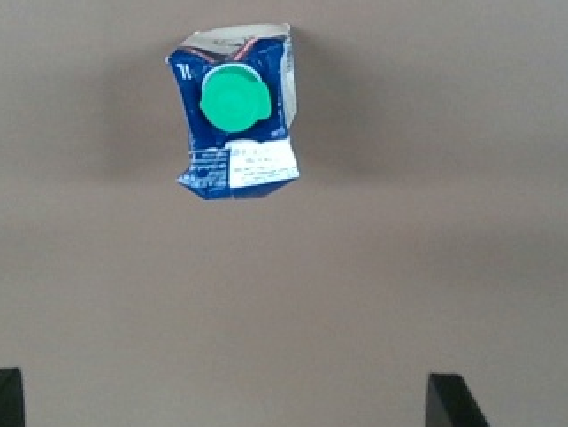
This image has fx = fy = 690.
Q1. How far ahead of your fingertips is the green cap, counting only the way the gripper faces? Answer in a sentence.
A1. The axial distance from the jaws to the green cap is 17.6 cm.

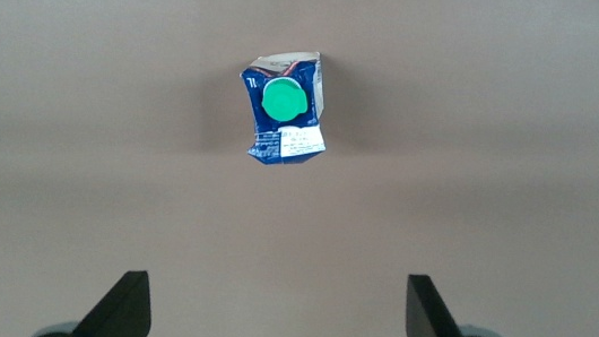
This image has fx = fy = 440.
Q2. How far ahead of your fingertips is the green cap, counting only the way the gripper faces? Answer in a sentence.
A2. The axial distance from the jaws to the green cap is 17.7 cm.

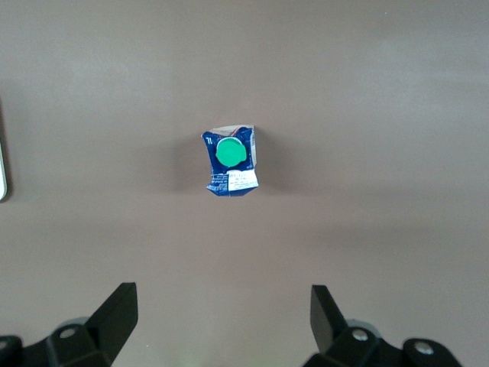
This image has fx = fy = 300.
Q3. How far ahead of your fingertips is the green cap, counting only the way the gripper faces? Answer in a sentence.
A3. The axial distance from the jaws to the green cap is 18.2 cm.

